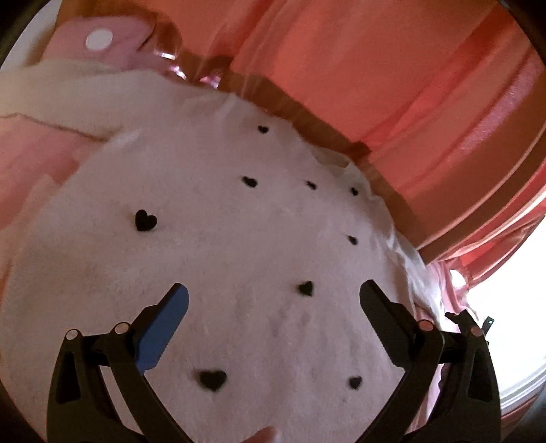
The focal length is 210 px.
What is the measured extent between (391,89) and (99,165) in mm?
415

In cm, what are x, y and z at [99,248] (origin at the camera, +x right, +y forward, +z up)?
(-12.0, 10.6, -1.8)

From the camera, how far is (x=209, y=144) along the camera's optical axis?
0.230 m

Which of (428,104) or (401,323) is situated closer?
(401,323)

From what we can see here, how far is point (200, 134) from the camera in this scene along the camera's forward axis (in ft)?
0.758

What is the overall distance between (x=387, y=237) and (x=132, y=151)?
43.2 cm

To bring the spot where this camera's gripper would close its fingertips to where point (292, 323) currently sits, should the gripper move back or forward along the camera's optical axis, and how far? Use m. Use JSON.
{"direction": "forward", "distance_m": 0.036}

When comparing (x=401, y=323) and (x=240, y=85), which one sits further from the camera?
(x=240, y=85)

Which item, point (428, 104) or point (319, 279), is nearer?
point (319, 279)

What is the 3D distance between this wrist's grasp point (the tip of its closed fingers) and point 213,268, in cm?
5.2

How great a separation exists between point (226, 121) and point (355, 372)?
0.359 meters

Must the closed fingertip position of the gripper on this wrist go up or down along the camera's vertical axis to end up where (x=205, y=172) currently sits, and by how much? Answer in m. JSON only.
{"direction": "up", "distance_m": 0.087}

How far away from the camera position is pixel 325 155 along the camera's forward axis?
0.379 m

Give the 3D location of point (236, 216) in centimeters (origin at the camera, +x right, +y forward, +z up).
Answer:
(-3.5, 19.7, 0.6)

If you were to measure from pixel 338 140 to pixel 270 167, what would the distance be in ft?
0.624

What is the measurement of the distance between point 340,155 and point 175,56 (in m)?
0.371

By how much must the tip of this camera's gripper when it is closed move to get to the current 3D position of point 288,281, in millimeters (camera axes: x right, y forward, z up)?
(14, 59, -20)

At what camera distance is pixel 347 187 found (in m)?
0.387

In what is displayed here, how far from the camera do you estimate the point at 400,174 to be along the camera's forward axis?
14.11 inches

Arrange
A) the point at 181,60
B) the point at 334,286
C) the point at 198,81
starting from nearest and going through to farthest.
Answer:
the point at 334,286, the point at 181,60, the point at 198,81

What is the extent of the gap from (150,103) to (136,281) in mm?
228

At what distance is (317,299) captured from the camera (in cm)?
19.7

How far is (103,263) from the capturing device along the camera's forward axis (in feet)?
0.341

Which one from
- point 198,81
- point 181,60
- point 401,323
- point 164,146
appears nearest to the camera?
point 401,323

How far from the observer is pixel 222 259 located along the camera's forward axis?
164 mm

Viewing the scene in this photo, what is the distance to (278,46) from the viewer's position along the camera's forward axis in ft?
0.781

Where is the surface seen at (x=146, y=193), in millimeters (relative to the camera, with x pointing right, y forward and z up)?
(-106, 151, 24)
